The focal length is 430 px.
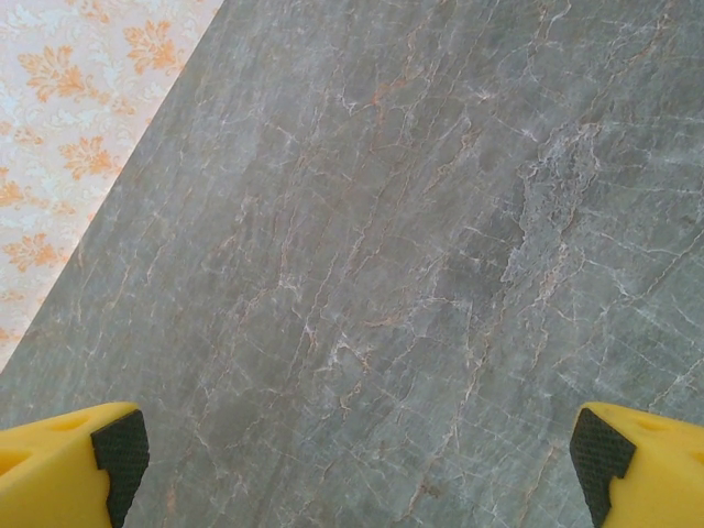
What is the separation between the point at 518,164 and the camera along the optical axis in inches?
9.71

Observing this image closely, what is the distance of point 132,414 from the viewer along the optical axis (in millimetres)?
89

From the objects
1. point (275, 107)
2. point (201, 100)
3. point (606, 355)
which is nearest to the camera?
point (606, 355)

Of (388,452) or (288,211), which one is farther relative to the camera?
(288,211)

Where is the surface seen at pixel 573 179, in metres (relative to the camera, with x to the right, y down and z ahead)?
(0.116, -0.043, 0.229)

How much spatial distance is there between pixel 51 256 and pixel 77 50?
0.26 meters

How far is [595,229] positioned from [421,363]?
0.393ft

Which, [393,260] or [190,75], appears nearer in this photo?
[393,260]

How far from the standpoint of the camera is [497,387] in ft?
0.75

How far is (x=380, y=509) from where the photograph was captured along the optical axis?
9.95 inches

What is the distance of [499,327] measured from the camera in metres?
0.23

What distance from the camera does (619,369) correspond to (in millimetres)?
201

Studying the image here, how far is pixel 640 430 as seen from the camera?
2.99 inches

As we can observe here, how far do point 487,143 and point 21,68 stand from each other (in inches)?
16.85

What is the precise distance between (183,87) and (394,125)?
0.29 metres

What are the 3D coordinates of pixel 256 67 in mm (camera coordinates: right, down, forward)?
(-93, -179, 398)

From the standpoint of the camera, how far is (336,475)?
10.74 inches

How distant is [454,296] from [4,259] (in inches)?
20.90

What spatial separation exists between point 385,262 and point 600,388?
0.456ft

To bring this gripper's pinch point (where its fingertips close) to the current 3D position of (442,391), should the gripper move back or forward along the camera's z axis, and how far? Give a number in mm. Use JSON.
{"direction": "forward", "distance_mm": 152}

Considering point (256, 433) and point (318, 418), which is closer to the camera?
point (318, 418)

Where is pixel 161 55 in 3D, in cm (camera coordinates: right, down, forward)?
(-20.8, -21.8, 45.4)

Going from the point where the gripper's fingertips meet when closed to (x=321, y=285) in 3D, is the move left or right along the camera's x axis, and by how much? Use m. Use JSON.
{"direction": "left", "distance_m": 0.025}

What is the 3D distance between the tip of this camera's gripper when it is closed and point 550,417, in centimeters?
16.0

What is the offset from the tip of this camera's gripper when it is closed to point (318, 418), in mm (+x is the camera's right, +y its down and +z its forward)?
(-26, 71, 195)

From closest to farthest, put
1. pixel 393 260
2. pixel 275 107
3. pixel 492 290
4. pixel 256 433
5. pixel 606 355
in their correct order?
pixel 606 355, pixel 492 290, pixel 393 260, pixel 256 433, pixel 275 107

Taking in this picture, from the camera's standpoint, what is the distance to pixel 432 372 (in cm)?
25.1
